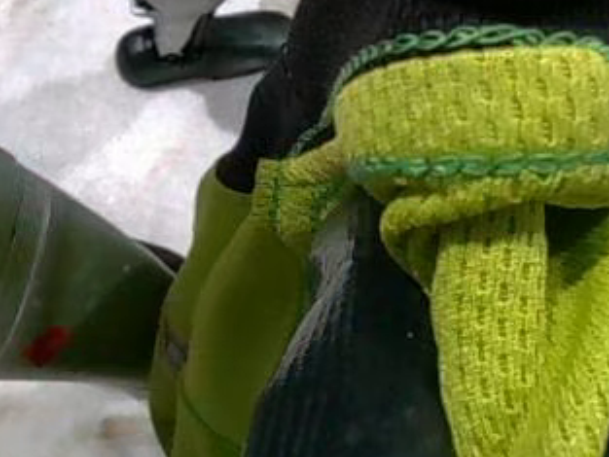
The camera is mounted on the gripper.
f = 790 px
The spot at column 154, row 90 vs the spot at column 417, row 181: is the first one farther from the camera? Answer: Yes.
Give me the depth of the spot at column 376, row 294. Answer: Approximately 6.3cm.
Say which is more distant from the camera: the spot at column 63, row 113 or the spot at column 395, row 102. Answer: The spot at column 63, row 113.
Depth estimate for the spot at column 419, row 391, please. Answer: Approximately 5.7cm.
